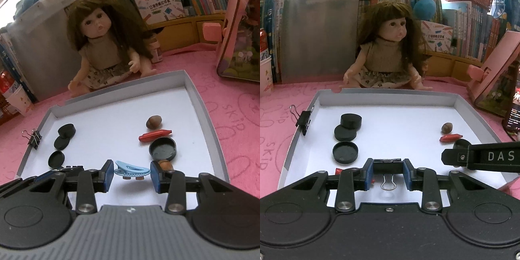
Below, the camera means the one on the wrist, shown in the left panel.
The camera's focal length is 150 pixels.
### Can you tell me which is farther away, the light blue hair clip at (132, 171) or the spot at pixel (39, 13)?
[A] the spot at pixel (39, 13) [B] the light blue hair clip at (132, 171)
A

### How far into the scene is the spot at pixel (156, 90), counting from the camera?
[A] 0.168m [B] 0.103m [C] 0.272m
C

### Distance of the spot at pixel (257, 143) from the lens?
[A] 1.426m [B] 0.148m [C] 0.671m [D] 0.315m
B

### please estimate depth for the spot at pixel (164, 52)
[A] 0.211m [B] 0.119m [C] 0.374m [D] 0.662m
C

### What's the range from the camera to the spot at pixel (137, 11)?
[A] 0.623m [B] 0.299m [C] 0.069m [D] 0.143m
B

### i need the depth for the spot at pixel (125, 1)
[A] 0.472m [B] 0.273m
B

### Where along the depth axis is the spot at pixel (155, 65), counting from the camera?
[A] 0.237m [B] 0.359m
B

